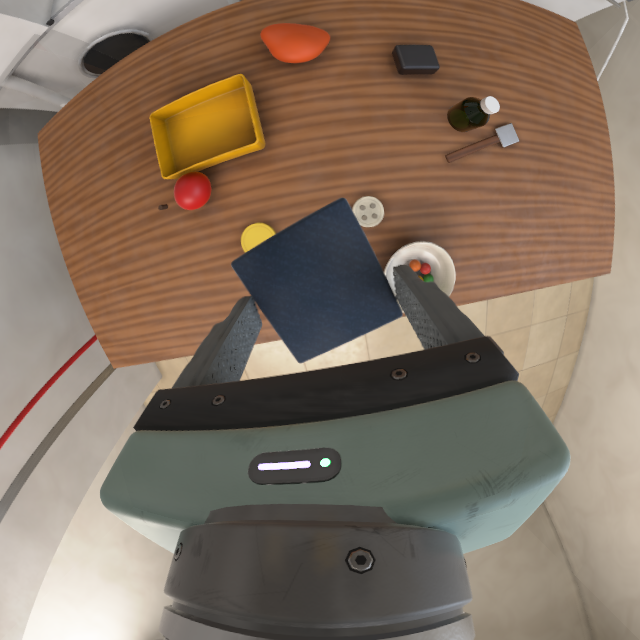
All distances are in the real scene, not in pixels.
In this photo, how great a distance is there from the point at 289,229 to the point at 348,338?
84mm

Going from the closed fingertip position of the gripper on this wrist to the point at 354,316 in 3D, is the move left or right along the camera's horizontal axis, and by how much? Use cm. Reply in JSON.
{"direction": "right", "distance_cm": 2.0}

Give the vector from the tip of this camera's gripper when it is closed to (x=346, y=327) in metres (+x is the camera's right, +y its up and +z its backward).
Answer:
(0.015, -0.021, -0.004)

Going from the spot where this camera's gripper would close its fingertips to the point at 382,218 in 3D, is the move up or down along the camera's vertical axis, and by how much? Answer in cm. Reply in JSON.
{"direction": "up", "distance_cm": 17.8}

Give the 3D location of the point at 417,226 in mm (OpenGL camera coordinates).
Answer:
(195, 187, -508)

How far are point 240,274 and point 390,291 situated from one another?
99 millimetres

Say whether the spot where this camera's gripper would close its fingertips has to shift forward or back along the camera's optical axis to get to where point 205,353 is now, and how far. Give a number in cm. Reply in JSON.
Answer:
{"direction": "back", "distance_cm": 6.2}

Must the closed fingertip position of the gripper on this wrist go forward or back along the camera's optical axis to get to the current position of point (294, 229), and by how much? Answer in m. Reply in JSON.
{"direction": "back", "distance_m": 0.025}

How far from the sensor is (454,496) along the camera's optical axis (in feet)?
0.117

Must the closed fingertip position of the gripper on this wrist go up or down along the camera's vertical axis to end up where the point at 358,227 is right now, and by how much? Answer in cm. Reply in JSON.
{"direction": "up", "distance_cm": 4.0}

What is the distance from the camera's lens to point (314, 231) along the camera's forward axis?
6.32 inches

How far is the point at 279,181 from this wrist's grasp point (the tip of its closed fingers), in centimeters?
39.2

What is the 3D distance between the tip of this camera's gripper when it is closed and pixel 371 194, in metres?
0.386

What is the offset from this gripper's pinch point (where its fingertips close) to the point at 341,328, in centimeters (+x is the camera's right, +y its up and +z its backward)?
(1.2, -2.2, -0.4)

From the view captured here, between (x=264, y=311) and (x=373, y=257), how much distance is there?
0.080 metres

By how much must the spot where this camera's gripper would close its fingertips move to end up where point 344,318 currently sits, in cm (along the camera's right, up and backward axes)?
(1.3, -1.5, -0.1)

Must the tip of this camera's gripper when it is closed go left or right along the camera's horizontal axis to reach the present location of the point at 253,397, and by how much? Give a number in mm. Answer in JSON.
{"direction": "left", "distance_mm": 21}

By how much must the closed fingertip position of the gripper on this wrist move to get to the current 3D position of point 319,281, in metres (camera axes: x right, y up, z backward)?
(-0.003, 0.009, 0.010)

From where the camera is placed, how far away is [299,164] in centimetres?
46.3

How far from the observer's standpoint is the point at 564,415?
69.17 inches
